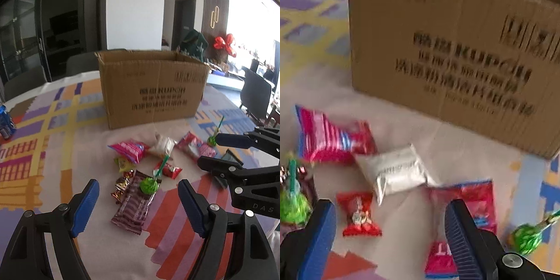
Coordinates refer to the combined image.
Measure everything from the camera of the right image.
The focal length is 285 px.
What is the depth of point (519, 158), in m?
0.258
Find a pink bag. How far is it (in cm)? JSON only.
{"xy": [331, 137], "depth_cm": 22.5}
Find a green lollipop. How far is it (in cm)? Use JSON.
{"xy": [292, 204], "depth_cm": 18.6}
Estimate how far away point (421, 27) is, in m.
0.221
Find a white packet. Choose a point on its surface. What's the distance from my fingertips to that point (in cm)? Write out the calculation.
Where the fingertips would meet: pixel (392, 207), depth ≈ 12.9 cm
White packet: pixel (397, 169), depth ≈ 21.5 cm
Ahead = object depth - fingertip depth = 21.5 - 12.9 = 8.6 cm
Right of the fingertips ≈ 0.4 cm
Down from the fingertips ≈ -0.6 cm
Straight-line distance = √(ahead² + right² + down²) = √(8.6² + 0.4² + (-0.6)²) = 8.6 cm
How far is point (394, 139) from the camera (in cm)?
26.9
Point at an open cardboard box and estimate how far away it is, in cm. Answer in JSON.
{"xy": [479, 42], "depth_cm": 20.6}
